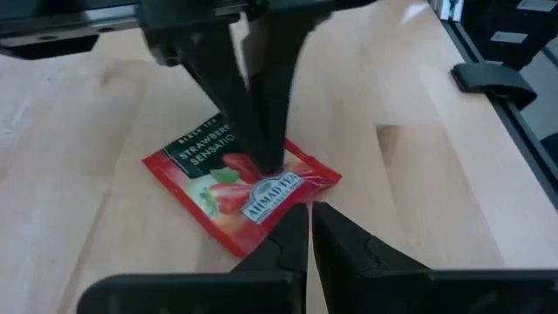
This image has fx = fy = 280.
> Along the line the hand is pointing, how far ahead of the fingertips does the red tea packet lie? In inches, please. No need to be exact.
1 inch
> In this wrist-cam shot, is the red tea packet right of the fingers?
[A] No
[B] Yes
A
